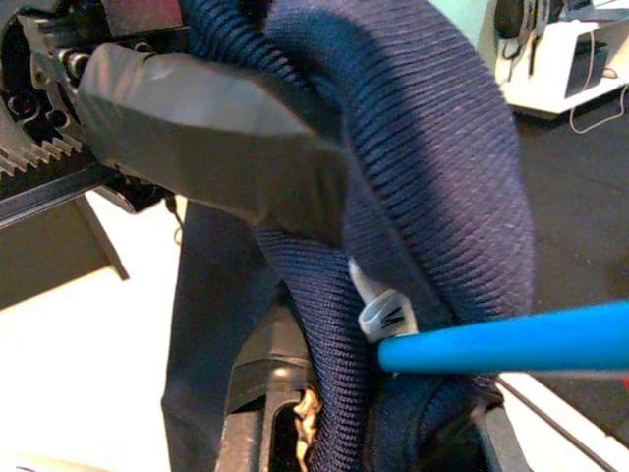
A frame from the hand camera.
Input: Estimate the camera's range to the surface at (x=304, y=382). Measure in centimetres. A rough figure will do.
Output: Roughly 7 centimeters.
Input: Say the depth of the surface at (x=315, y=416). Measure in centimetres. A rough figure will do.
Output: Roughly 7 centimeters.
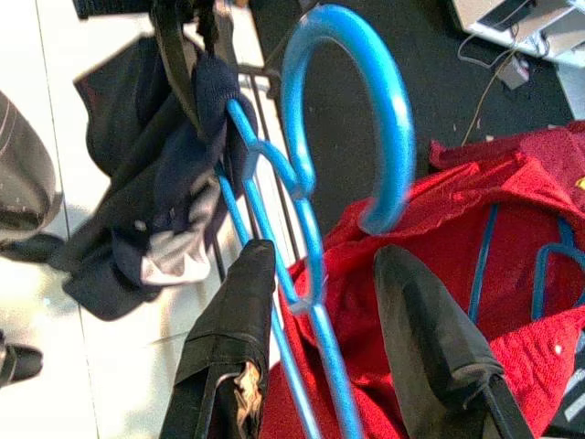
Input: Estimate the camera's range to the surface at (x=513, y=364). Measure in centimetres. A rough figure will do.
Output: Roughly 25 centimeters.
Input: Say the depth of the surface at (x=468, y=343). Measure in centimetres. A rough figure will do.
Output: Roughly 7 centimeters.
